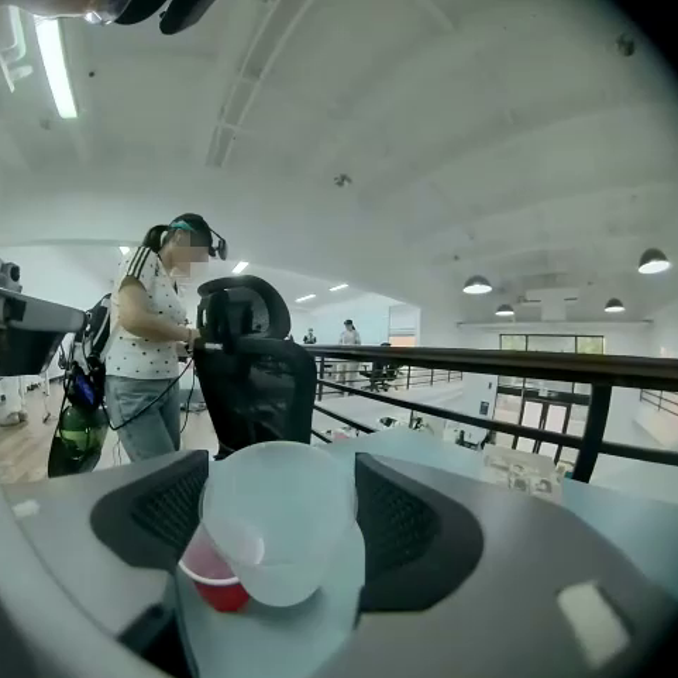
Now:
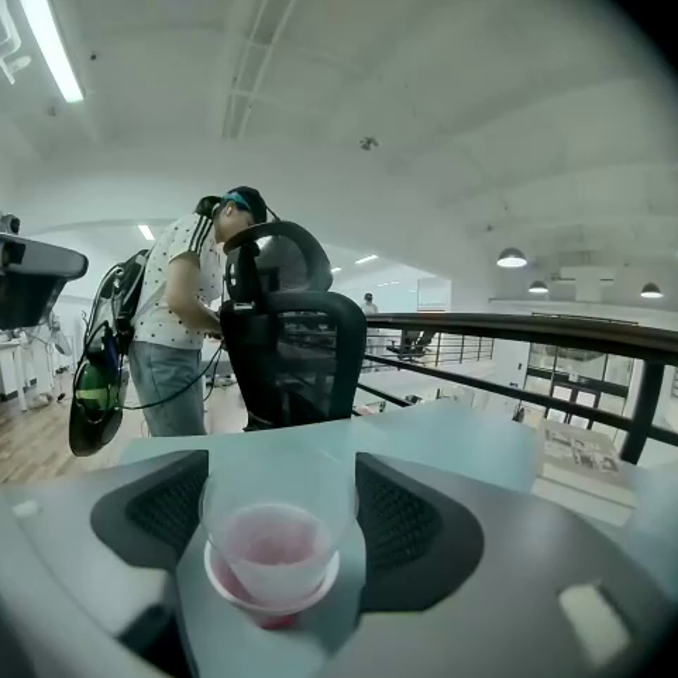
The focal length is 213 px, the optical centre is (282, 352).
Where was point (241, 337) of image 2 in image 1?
[212, 370]
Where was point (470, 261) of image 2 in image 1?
[436, 290]
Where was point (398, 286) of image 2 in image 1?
[370, 313]
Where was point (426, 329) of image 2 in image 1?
[385, 361]
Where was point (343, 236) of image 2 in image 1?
[315, 266]
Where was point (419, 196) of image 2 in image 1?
[389, 229]
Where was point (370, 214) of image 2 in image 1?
[342, 246]
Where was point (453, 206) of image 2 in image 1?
[421, 238]
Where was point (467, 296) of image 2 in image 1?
[435, 321]
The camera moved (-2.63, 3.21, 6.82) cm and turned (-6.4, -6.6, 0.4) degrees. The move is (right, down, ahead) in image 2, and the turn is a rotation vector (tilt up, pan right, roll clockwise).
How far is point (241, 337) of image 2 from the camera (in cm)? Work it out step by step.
Match in image 1: (212, 370)
Lens distortion: small
Without the rotation = (212, 370) rotated by (6.4, 6.6, -0.4) degrees = (239, 346)
Parallax in y = 346 - 337 = 9 px, too small to triangulate
Depth by eye: about 60.6 cm
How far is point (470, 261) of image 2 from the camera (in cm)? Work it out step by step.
Match in image 1: (436, 290)
Lens distortion: too large to triangulate
Depth by eye: about 384.8 cm
